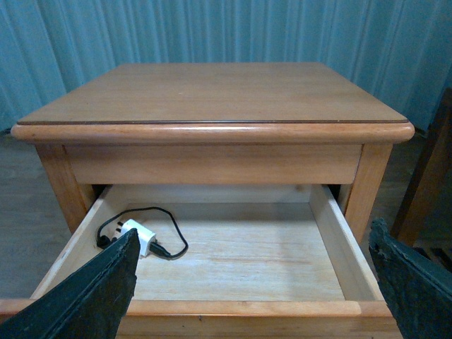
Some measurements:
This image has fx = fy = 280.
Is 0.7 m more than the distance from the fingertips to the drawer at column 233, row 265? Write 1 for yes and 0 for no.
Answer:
1
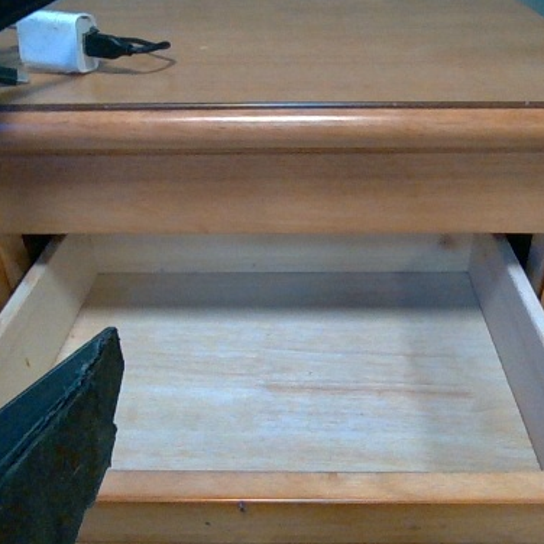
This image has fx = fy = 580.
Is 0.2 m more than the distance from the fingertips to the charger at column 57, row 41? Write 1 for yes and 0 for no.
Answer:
0
